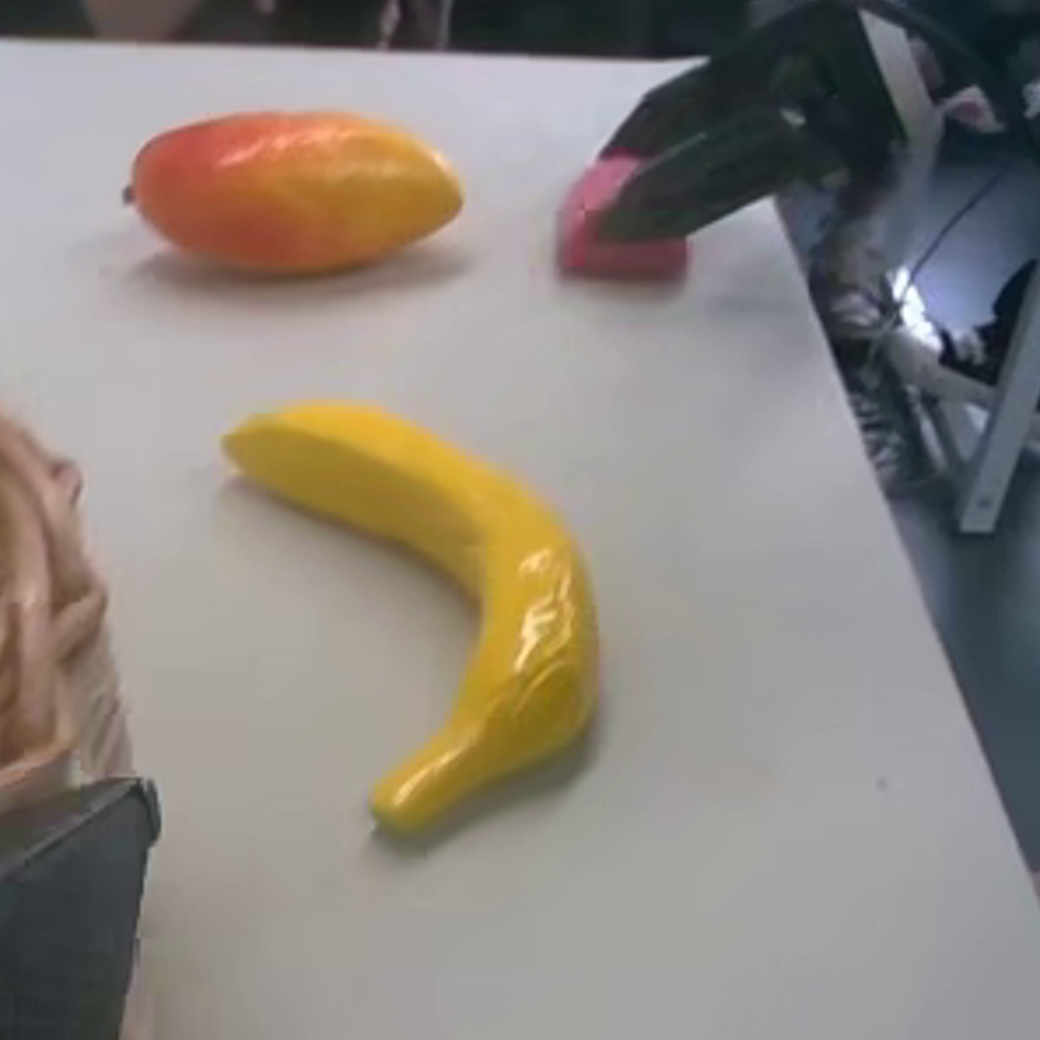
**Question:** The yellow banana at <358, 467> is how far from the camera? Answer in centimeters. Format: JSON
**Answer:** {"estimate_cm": 37.3}

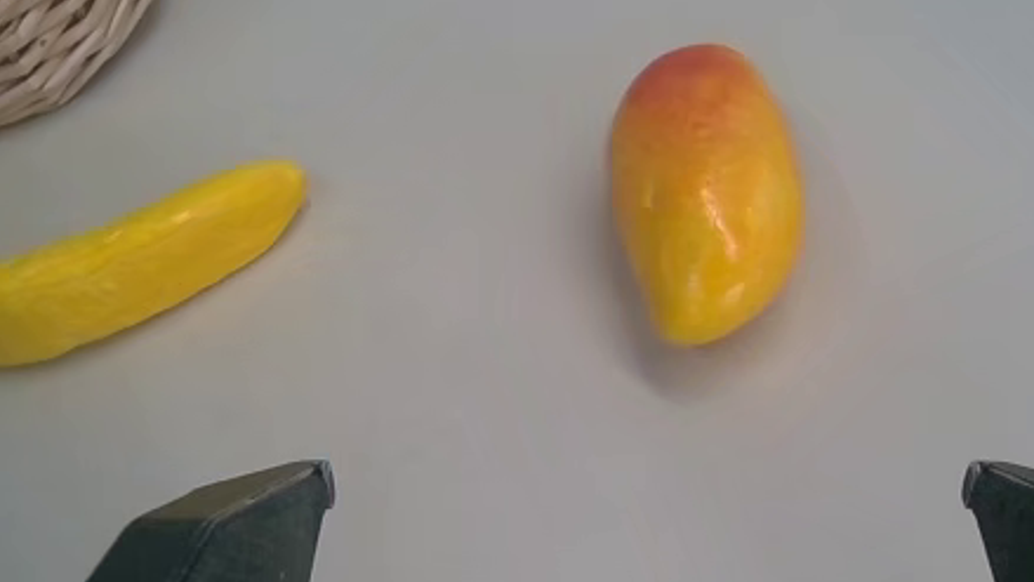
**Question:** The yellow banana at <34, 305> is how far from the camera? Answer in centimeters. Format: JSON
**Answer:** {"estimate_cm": 27.5}

